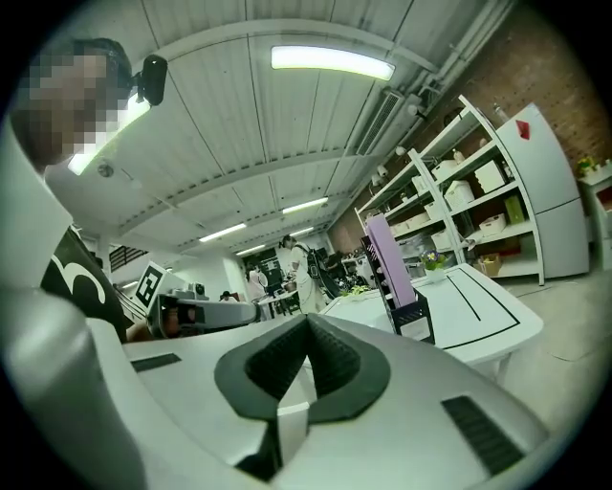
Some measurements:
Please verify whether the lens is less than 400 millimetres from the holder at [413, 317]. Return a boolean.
True
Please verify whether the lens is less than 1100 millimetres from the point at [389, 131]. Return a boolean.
False
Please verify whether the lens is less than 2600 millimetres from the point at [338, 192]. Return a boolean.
False
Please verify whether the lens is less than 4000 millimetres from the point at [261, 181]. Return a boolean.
True
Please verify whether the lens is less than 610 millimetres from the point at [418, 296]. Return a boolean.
True
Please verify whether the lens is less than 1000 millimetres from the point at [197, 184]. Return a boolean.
False
